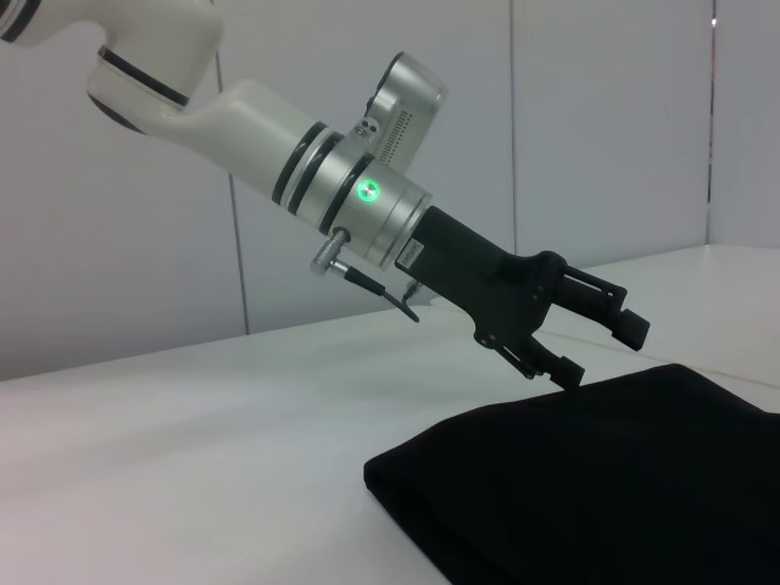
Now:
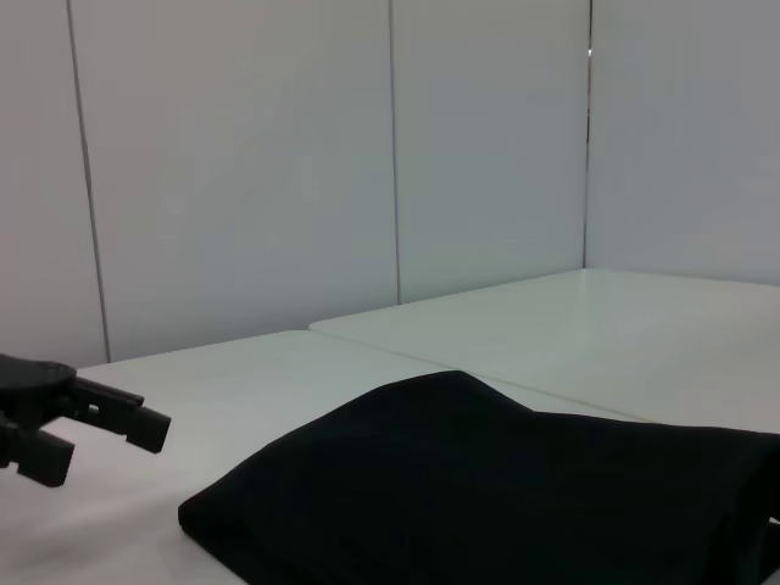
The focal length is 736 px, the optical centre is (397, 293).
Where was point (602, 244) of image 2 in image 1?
[727, 220]
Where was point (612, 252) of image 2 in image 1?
[738, 229]
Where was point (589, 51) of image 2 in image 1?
[713, 21]
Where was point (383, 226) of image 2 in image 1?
[501, 206]
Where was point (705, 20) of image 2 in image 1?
out of view
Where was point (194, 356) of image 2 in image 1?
[328, 332]
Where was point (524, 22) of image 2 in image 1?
out of view
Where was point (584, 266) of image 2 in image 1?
[707, 242]
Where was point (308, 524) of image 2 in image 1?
[462, 479]
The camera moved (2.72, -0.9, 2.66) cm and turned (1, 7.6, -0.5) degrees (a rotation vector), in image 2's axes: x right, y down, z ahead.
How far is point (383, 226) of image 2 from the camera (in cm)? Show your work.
Match in image 1: (501, 206)
Lens distortion: small
Without the rotation = (501, 206) rotated by (-1, -7.6, 0.5) degrees = (403, 220)
Shift in x = 403 - 383 = 20 px
Pixels from centre = 403 - 397 = 6 px
Depth = (focal length * move right - pixels from centre * move ahead) / shift = (736 * 2.72 - 6 * 2.66) / 20 = (2001.92 - 15.96) / 20 = 1985.96 / 20 = 99.3 cm
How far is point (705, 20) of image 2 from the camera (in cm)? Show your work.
Match in image 1: out of view, so can't triangulate
Depth by eye: about 105.1 cm
